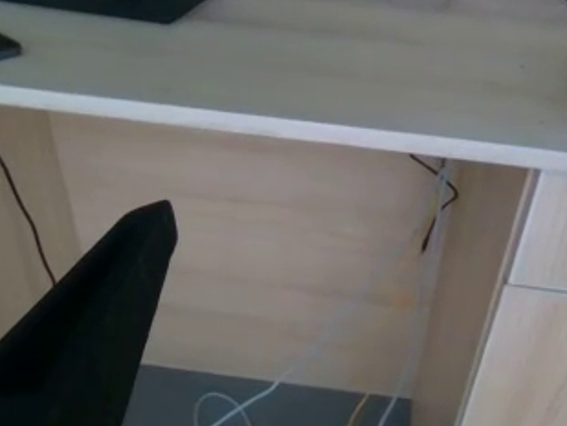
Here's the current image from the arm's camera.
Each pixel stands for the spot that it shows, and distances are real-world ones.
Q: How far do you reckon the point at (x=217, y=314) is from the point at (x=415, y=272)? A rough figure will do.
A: 455 millimeters
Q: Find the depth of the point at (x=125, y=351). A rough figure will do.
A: 108 millimeters
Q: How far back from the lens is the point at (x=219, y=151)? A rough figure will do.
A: 1103 millimeters
